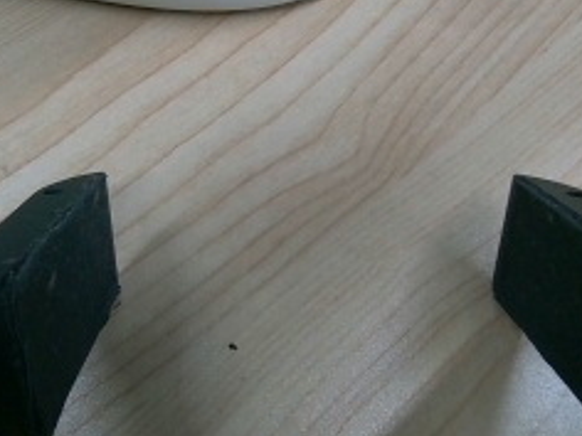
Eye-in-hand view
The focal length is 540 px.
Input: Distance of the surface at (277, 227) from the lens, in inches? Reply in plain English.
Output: In this image, the depth of the surface at (277, 227) is roughly 4.2 inches.
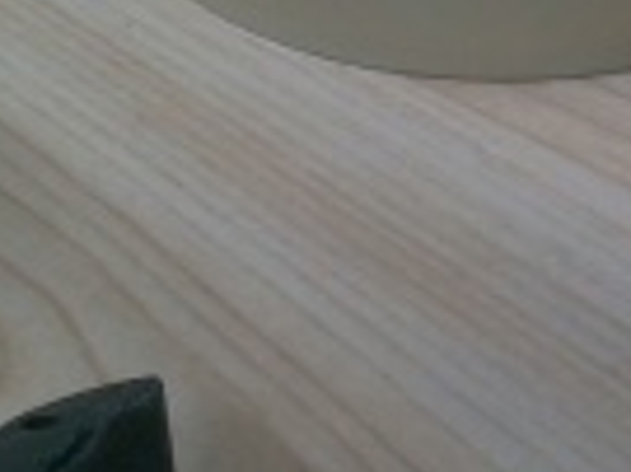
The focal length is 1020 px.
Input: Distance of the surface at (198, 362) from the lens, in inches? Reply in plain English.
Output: In this image, the depth of the surface at (198, 362) is roughly 4.5 inches.
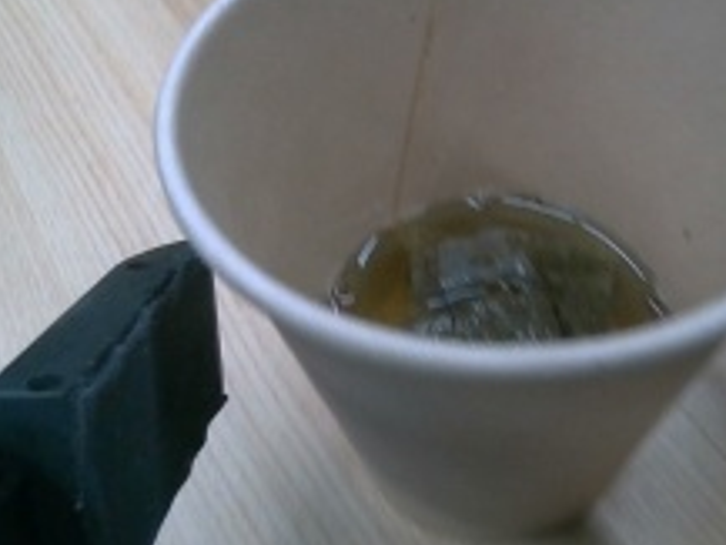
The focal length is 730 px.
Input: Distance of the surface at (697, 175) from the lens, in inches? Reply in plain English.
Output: In this image, the depth of the surface at (697, 175) is roughly 3.6 inches.
